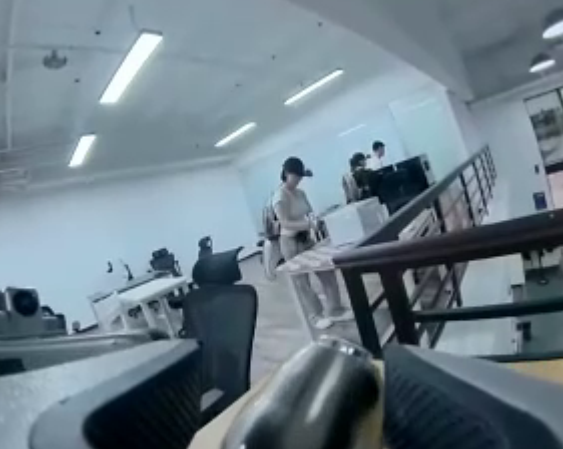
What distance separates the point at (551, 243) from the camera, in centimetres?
57.8 centimetres

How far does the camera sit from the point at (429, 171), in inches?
132.6 inches

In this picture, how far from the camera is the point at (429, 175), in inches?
130.9 inches

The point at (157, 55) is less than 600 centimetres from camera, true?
yes

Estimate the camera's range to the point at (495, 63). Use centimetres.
496.8 centimetres

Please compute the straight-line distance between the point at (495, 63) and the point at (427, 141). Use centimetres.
305.7 centimetres

